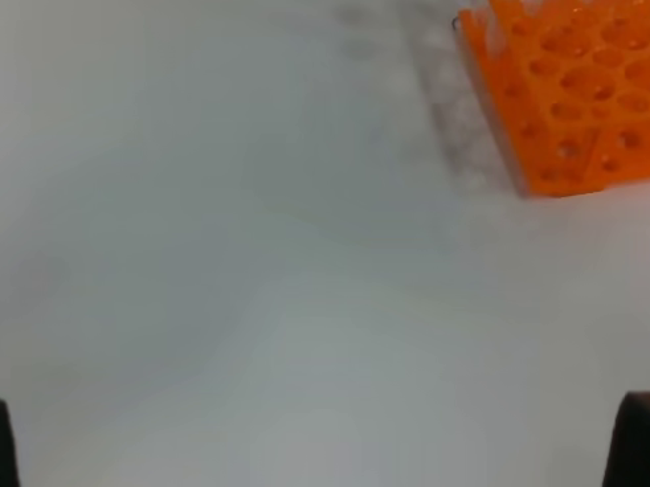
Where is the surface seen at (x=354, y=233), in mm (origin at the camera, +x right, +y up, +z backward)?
(15, 5, -421)

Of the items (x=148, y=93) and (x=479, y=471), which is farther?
(x=148, y=93)

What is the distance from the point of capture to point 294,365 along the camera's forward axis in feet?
1.213

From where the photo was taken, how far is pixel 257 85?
494mm

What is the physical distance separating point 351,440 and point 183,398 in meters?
0.077

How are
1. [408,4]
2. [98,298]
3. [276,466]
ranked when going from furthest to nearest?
[408,4]
[98,298]
[276,466]

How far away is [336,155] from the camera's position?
0.457m

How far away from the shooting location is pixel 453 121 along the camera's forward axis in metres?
0.479

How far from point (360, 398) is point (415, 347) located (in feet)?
0.125

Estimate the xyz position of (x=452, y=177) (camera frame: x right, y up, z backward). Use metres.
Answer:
(0.070, 0.036, -0.449)

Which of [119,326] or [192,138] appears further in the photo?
[192,138]

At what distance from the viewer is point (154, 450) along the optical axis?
34.2cm

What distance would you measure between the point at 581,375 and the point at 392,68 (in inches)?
9.05

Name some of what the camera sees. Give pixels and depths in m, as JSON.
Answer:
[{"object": "rack", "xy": [591, 80], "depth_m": 0.422}]

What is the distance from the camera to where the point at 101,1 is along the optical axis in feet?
1.785

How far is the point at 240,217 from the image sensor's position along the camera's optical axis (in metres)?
0.426

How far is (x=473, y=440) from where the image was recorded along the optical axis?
35.0 centimetres

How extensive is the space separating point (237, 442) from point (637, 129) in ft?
0.846
